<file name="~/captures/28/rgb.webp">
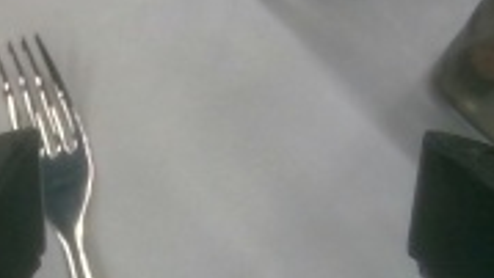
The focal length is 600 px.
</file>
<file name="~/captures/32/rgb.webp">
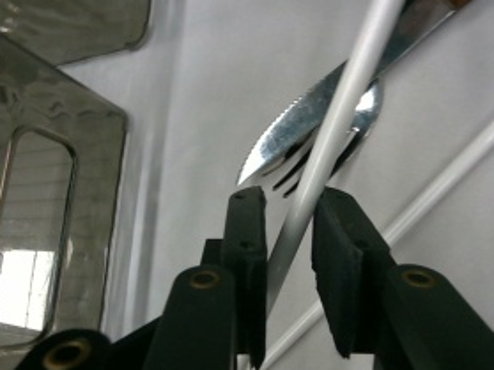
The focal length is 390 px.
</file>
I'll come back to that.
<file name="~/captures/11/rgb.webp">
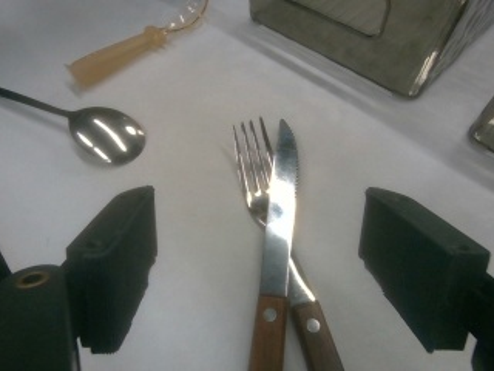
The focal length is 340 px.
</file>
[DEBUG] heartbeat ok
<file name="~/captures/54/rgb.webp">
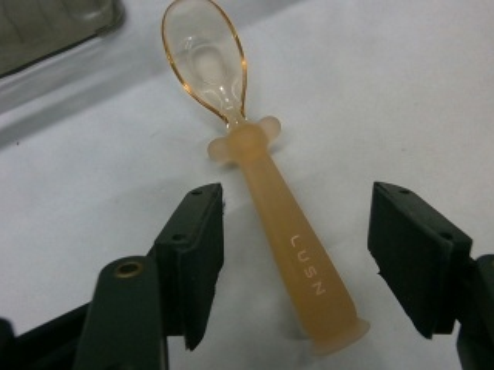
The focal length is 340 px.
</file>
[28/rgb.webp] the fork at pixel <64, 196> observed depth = 20 centimetres.
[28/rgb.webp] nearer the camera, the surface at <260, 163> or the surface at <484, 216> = The surface at <484, 216>.
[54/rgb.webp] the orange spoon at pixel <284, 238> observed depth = 11 centimetres.
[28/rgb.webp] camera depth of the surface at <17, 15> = 22 centimetres.
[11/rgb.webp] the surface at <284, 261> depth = 16 centimetres.
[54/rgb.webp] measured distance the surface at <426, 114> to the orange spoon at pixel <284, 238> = 8 centimetres.
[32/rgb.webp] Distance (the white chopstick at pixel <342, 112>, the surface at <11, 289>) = 13 centimetres.
